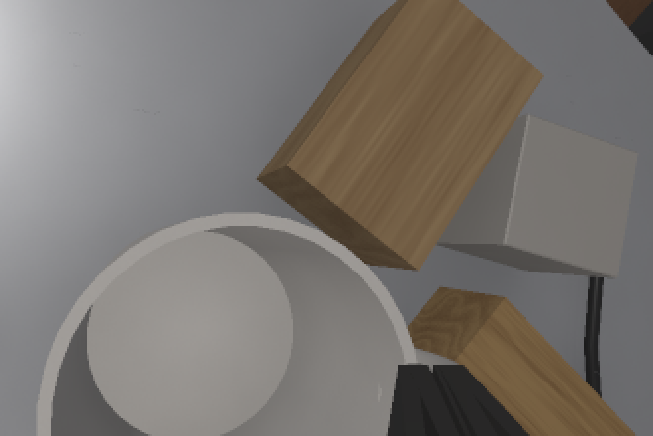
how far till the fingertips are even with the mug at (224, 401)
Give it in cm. 9.7 cm forward.
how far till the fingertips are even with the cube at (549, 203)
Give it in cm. 11.4 cm forward.
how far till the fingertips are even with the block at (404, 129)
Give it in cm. 12.0 cm forward.
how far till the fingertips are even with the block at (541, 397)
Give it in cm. 8.6 cm forward.
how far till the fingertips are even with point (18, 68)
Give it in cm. 14.8 cm forward.
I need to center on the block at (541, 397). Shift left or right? Going by the photo, right.
